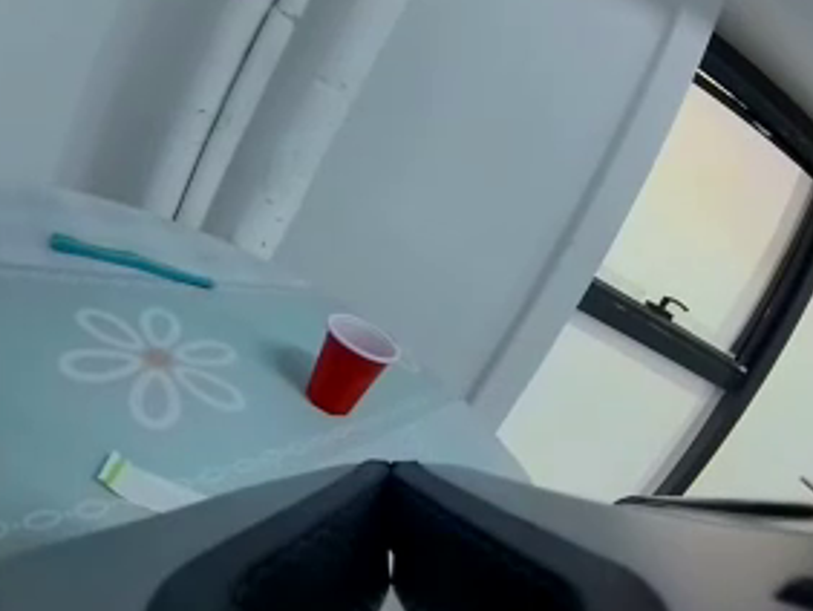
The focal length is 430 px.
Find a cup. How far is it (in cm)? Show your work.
Location: (353, 355)
Opposite edges: (337, 413), (368, 322)
Size in pixels = sqrt((368 - 337)**2 + (413 - 322)**2) = 96 px
Physical size ~ 9.1 cm
Distance = focal length * physical size / size in pixels = 430 * 9.1 / 96 = 40.8 cm
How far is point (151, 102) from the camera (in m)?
0.80
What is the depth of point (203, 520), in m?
0.07
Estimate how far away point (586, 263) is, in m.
0.91
